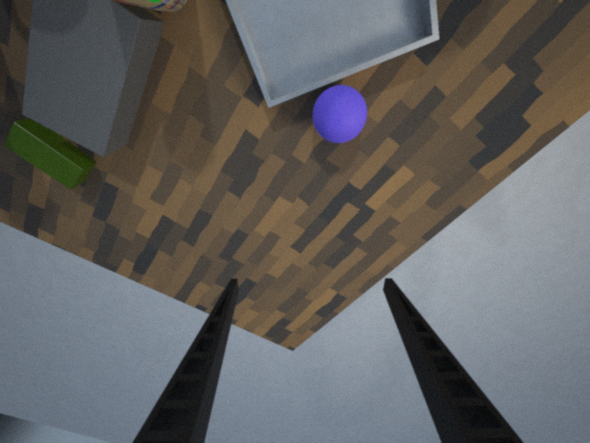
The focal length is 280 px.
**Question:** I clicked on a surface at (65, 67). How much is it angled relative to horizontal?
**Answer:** 0 degrees

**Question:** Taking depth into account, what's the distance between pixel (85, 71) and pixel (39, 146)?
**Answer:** 13cm

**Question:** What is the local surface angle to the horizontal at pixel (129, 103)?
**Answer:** 90 degrees

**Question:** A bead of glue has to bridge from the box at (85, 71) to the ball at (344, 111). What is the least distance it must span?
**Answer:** 16cm

